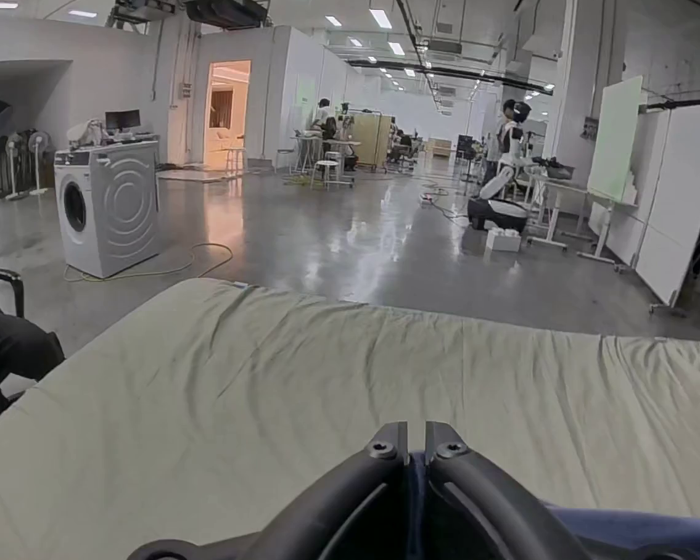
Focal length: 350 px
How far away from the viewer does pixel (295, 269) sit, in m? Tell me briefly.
Somewhere near 2.5m.
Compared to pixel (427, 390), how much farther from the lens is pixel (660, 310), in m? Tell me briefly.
Roughly 1.4m farther from the camera.
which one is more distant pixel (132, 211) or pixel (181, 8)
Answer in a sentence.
Pixel (181, 8) is farther.
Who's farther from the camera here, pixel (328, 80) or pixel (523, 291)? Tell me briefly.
Probably pixel (328, 80).
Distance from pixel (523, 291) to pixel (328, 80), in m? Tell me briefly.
Roughly 6.3m.
